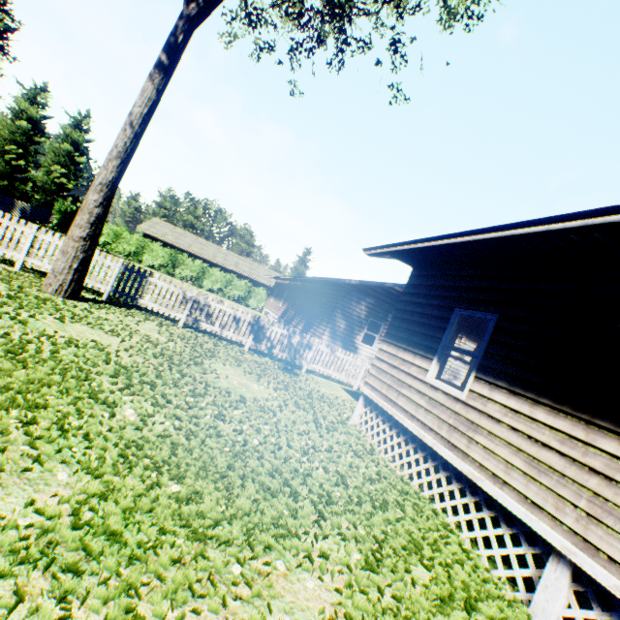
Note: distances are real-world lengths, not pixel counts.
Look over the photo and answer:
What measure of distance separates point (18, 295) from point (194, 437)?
5666 mm

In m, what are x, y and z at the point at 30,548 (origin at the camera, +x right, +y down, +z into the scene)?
(-1.86, 1.59, 2.07)

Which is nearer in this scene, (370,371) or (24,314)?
(24,314)

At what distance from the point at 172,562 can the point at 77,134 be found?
137 feet

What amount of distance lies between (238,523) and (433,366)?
466 centimetres

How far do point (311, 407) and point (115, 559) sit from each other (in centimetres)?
606

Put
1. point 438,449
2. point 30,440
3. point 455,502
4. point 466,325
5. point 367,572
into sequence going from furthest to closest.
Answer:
point 466,325
point 438,449
point 455,502
point 367,572
point 30,440

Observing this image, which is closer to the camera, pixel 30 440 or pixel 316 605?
pixel 316 605

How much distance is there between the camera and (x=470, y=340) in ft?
64.2

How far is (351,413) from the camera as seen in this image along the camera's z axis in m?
9.23

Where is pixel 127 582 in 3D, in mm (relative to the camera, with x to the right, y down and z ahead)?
(-1243, 1856, 2109)

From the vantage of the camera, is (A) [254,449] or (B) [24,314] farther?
(B) [24,314]

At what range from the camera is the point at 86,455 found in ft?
10.2

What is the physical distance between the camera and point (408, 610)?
2.82 metres

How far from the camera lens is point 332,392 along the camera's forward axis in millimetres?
10914

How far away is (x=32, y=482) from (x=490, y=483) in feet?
17.4

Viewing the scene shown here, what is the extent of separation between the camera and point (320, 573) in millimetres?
2926

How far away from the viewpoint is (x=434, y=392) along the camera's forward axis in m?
6.00

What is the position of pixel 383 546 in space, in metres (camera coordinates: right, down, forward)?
(0.84, 2.72, 3.56)

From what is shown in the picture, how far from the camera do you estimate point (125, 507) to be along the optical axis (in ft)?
8.88

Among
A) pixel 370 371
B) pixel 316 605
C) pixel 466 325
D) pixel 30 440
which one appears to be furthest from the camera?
pixel 466 325

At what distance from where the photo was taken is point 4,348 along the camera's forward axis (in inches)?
173

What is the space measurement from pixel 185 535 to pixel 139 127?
961 centimetres
